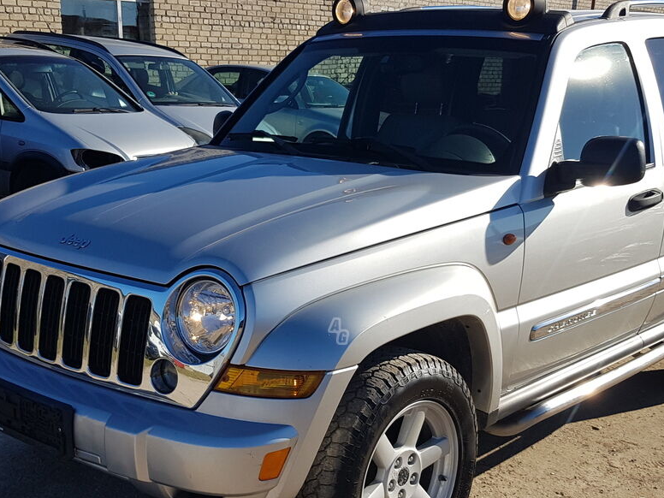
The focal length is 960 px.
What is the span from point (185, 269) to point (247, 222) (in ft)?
1.02

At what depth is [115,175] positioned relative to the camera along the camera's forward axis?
3.85m

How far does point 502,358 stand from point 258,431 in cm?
117

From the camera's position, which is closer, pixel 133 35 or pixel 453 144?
pixel 453 144

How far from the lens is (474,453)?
3461 mm

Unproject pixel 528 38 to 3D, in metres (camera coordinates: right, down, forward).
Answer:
(0.79, -0.84, 3.95)

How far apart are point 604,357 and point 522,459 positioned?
633 mm

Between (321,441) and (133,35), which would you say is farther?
(133,35)

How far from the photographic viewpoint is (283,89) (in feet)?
15.1

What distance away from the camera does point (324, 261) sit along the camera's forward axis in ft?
9.70

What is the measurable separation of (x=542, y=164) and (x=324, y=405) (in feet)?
4.75

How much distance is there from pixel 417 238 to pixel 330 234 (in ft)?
1.08

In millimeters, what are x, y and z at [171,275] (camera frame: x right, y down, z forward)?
(-481, 82, 2896)

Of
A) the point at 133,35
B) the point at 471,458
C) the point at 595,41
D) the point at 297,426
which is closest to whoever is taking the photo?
the point at 297,426

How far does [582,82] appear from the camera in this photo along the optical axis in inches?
157

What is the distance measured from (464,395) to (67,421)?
1.33 m

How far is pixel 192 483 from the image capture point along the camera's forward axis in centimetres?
273

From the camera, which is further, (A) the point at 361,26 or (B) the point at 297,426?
(A) the point at 361,26

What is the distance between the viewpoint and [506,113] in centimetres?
383

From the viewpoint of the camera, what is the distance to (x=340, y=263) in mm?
2974

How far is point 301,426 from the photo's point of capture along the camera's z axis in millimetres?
2789

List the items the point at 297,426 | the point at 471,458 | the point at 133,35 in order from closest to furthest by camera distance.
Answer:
1. the point at 297,426
2. the point at 471,458
3. the point at 133,35

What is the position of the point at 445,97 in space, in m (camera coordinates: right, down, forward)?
(0.47, -0.62, 4.05)
